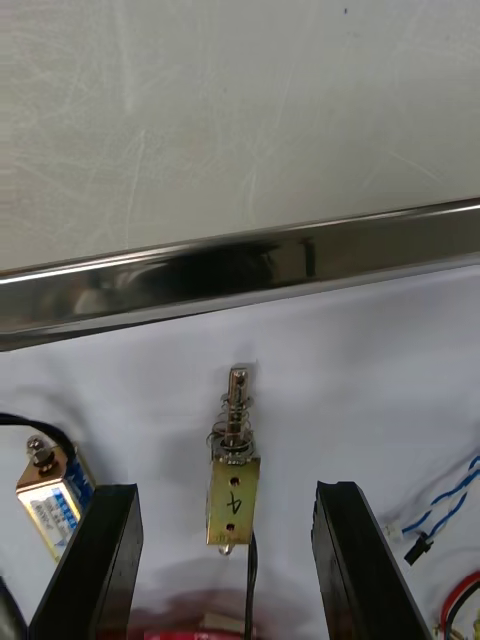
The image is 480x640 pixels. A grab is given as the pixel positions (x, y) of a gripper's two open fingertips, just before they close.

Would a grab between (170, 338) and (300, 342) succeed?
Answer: No

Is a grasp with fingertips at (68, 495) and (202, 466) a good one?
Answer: No

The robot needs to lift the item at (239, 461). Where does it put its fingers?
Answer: [[172, 447], [291, 443]]

